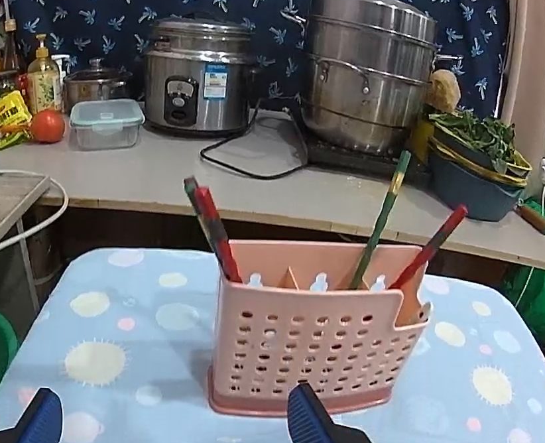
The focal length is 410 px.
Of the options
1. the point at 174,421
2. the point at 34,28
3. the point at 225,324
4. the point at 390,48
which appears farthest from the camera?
the point at 34,28

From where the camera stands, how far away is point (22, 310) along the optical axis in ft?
2.107

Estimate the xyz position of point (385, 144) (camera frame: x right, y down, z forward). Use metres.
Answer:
(0.240, -0.162, 0.825)

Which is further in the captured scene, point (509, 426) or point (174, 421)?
point (509, 426)

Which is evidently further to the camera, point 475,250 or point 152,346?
point 475,250

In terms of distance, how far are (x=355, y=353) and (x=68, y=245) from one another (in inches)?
24.81

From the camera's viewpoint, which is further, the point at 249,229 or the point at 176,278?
the point at 249,229

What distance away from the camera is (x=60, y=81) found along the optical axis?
0.902 meters

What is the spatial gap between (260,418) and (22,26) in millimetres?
1209

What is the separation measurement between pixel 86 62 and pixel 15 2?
30.4cm

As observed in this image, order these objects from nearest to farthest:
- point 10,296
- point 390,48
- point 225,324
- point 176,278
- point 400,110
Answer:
point 225,324 < point 176,278 < point 10,296 < point 390,48 < point 400,110

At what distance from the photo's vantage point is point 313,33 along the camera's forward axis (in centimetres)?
77.9

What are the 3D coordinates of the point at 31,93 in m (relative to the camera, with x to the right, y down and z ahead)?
(-0.566, -0.341, 0.845)

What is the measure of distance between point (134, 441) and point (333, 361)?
0.595 feet

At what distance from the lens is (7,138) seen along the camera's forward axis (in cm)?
73.1

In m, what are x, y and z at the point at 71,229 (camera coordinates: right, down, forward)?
(-0.383, 0.009, 0.716)

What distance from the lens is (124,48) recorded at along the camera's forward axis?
1.045 meters

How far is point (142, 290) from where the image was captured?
471mm

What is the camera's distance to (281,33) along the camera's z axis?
1043mm

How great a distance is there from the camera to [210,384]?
359 mm

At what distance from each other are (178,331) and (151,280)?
100 mm

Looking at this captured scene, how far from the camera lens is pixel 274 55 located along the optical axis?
3.553 feet

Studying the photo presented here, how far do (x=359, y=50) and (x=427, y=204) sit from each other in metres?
0.320
